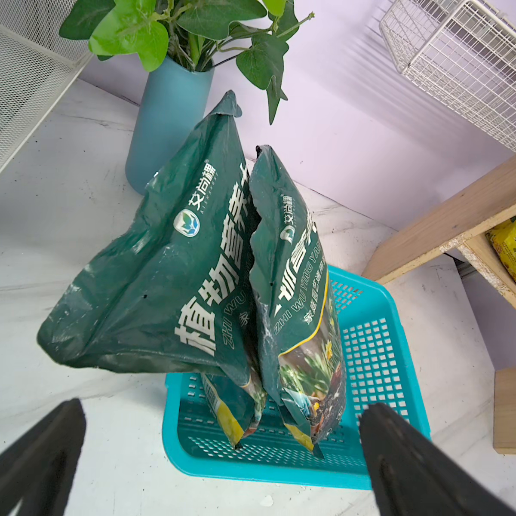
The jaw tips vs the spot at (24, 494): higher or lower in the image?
higher

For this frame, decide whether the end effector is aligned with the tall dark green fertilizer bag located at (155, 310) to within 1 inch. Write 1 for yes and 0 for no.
0

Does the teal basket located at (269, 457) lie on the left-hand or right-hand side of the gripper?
right

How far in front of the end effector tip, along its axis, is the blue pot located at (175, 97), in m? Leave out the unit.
0.333

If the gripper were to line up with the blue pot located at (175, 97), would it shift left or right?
left

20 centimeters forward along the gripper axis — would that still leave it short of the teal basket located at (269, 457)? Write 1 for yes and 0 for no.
0

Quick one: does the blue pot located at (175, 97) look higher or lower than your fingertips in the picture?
higher

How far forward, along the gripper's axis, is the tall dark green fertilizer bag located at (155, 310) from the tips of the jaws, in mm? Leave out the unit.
73

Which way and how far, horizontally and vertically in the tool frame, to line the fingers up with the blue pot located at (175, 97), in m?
left: 0.066, up: 0.088

